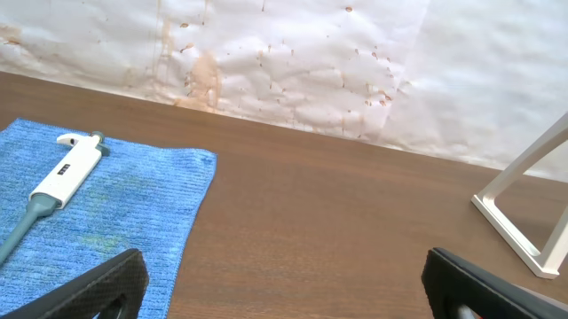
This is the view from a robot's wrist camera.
Prompt: Estimate depth: pixel 445,196. (Unit: millimeters) Digits only.
Response: 514

Prompt: From this vantage point, how far off is pixel 450,194 (millimeters)? Digits only.
Response: 525

Prompt: Could you tell me how far apart pixel 219,281 and pixel 450,194 really are (millimeters)? Digits only.
Response: 451

Prompt: Which is more close to camera, pixel 161,86 or pixel 219,281?
Response: pixel 219,281

